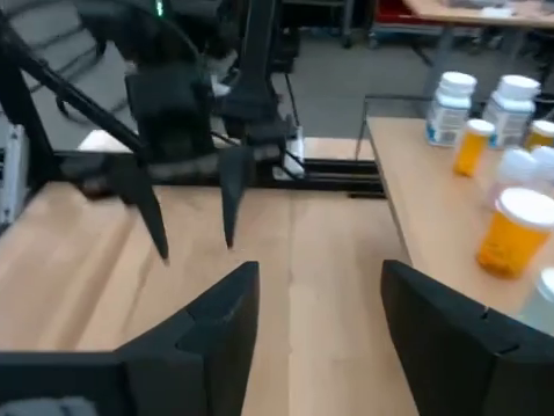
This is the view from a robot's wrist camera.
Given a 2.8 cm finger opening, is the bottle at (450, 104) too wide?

Yes.

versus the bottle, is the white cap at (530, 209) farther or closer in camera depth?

Closer.

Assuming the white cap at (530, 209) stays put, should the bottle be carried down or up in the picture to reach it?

Down.

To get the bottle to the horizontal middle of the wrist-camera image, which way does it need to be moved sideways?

Left.

